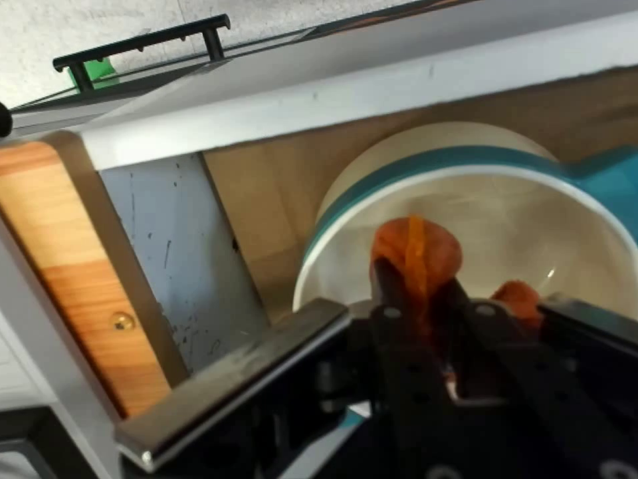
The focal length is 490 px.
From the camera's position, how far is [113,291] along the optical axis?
15.8 cm

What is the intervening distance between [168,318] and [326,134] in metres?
0.096

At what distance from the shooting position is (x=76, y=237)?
15.0cm

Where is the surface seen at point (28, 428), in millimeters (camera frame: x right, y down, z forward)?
(-92, 60, 158)

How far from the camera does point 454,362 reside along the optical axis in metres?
0.136

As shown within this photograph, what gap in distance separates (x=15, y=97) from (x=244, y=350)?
807 mm

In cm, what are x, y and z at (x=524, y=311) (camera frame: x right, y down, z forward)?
(5.6, 1.9, 13.0)

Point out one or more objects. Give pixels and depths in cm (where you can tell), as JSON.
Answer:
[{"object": "little orange-brown animal toy", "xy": [436, 246], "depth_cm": 15.8}, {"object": "round pot", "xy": [549, 219]}]

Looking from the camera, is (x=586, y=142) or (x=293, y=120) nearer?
(x=293, y=120)

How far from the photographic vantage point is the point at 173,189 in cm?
19.3

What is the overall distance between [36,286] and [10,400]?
40 millimetres

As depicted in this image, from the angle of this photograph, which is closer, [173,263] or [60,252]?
[60,252]

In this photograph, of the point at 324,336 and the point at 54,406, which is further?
the point at 54,406

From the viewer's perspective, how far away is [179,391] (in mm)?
98

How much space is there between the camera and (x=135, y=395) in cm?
17.8

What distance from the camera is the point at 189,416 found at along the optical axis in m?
0.090

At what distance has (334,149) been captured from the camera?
8.18 inches

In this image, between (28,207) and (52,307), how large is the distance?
34 mm
